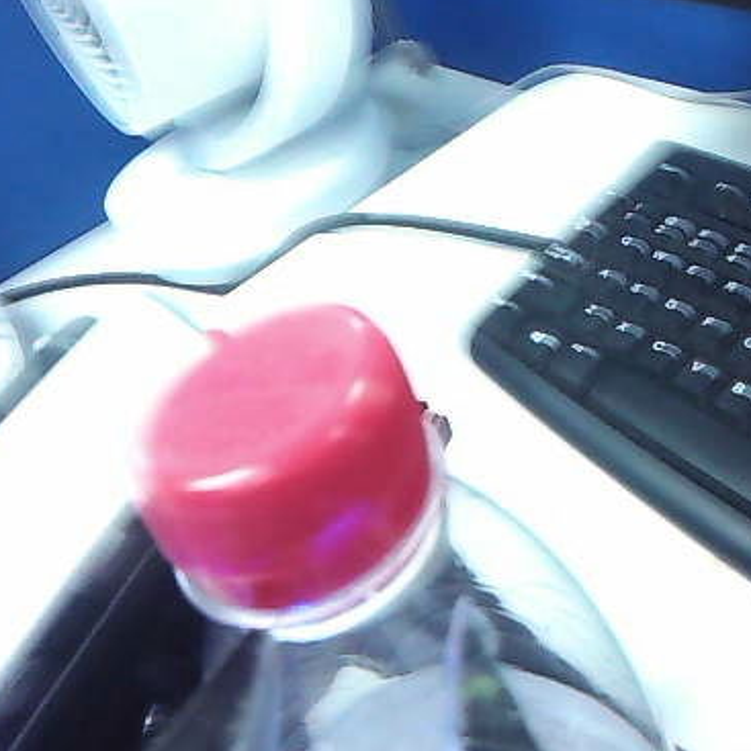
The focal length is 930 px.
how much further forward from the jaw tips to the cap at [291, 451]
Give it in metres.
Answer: 0.006 m
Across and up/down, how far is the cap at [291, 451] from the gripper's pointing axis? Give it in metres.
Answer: left: 0.006 m / up: 0.020 m
